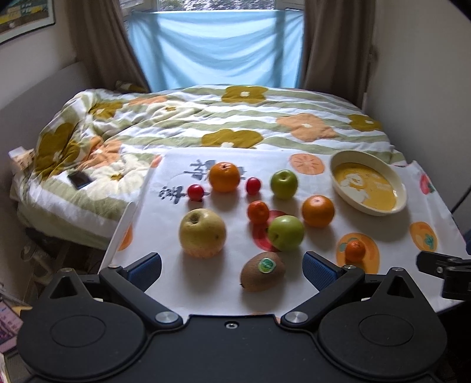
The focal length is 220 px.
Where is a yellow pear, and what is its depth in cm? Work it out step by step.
Pixel: (202, 232)
Edges: (202, 208), (202, 258)
Apparent span = 258 − 208 = 50 px
True span ≈ 7.2 cm
Distance from the camera = focal length × true span / apparent span = 220 × 7.2 / 50 = 31.7 cm
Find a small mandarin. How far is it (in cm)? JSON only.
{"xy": [258, 211], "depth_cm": 35.2}
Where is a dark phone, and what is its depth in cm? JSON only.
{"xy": [79, 179], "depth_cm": 74.8}
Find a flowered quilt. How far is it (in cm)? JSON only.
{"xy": [235, 117], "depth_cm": 101.8}
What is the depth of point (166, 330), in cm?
5.6
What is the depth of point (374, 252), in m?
0.319
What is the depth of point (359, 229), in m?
0.353
